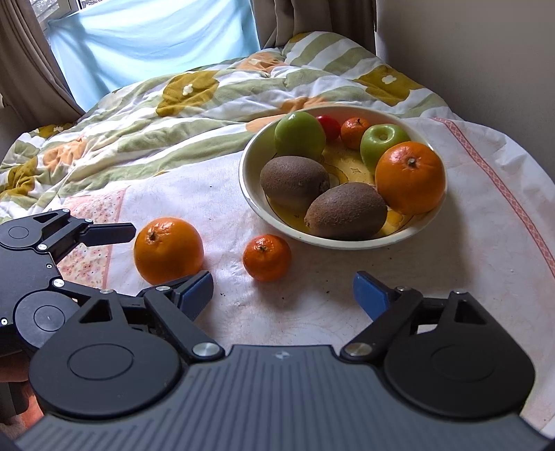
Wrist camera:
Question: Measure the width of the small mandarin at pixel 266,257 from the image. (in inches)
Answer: ~1.5 inches.

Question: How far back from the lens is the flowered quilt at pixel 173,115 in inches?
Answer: ~30.6 inches.

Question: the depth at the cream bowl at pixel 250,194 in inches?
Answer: ~8.5 inches.

